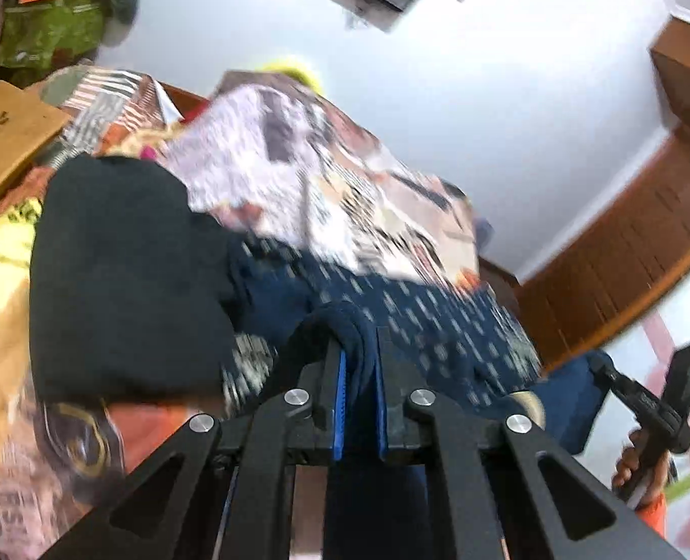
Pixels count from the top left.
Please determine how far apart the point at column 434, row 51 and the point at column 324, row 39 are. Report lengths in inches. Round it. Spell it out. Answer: Nineteen inches
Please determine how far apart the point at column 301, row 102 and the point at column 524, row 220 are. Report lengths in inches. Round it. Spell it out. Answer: Seventy-one inches
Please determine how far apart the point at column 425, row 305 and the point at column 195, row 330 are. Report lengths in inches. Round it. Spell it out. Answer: Ten inches
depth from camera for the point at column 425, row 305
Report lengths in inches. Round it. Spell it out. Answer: Fourteen inches
